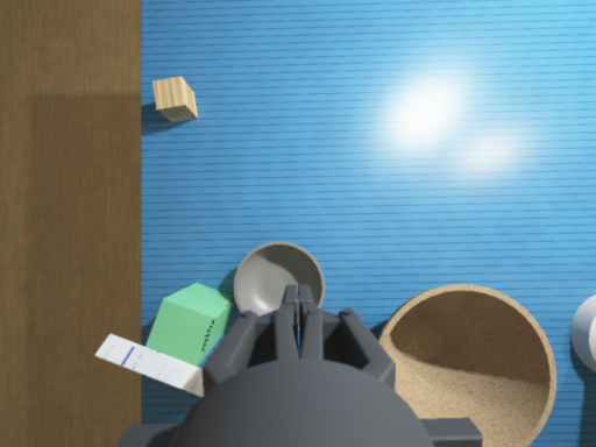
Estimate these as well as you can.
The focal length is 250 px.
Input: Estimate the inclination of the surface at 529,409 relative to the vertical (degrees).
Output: around 18 degrees
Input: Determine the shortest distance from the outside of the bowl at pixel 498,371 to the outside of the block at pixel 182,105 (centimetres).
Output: around 27.4cm
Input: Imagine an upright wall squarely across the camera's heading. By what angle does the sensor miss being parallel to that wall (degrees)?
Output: around 88 degrees
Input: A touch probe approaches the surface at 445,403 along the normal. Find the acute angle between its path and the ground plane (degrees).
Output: around 30 degrees
